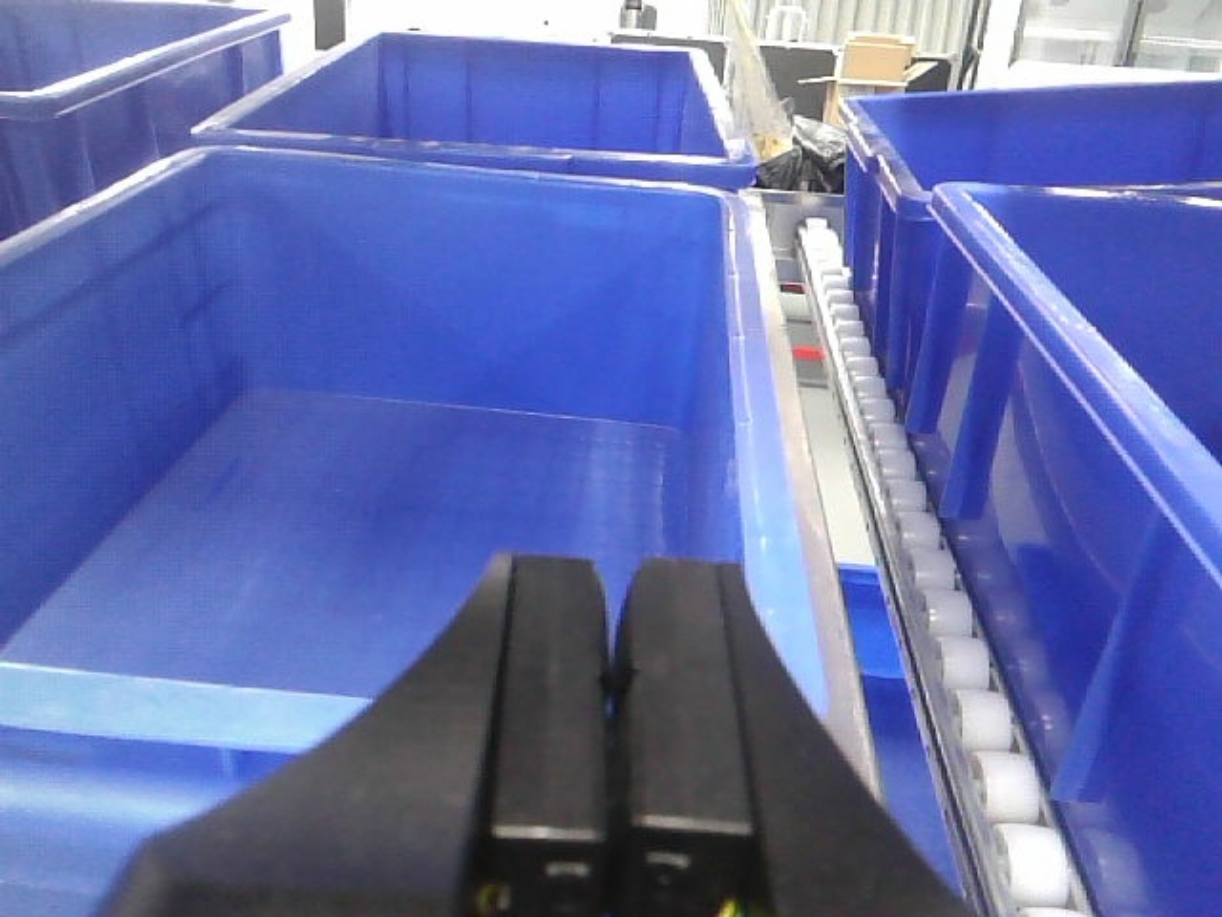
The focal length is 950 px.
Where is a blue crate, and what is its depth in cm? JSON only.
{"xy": [587, 109], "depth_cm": 101.1}
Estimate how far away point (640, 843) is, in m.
0.076
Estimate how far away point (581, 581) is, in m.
0.115
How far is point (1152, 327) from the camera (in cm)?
60.2
